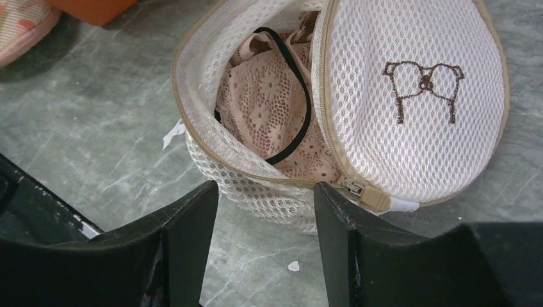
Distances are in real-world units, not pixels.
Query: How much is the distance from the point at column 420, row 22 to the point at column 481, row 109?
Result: I get 7.0 cm.
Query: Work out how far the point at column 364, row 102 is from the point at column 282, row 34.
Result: Best guess: 7.3 cm.
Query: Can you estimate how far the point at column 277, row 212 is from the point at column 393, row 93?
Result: They're about 10.0 cm apart.
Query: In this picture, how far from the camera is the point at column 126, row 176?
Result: 28.9 cm from the camera.
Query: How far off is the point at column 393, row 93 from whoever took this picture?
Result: Maybe 16.7 cm.
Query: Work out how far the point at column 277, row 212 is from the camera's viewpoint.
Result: I'd say 16.1 cm.
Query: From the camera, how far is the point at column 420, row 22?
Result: I'd estimate 17.7 cm.
